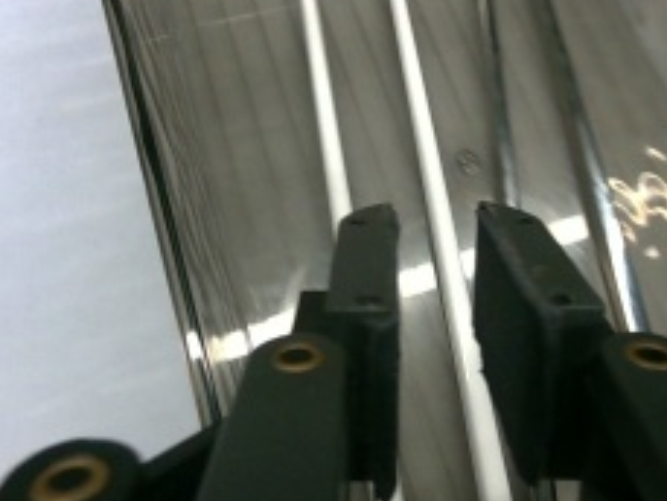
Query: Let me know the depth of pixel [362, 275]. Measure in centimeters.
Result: 8.6 centimetres
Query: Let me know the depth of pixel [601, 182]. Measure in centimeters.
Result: 18.4 centimetres
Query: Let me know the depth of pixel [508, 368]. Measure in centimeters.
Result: 8.5 centimetres
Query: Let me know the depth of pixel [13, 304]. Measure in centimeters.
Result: 17.9 centimetres
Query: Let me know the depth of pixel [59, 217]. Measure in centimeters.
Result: 18.7 centimetres
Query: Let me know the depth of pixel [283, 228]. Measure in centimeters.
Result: 18.2 centimetres
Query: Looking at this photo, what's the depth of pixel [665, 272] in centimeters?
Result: 17.5 centimetres
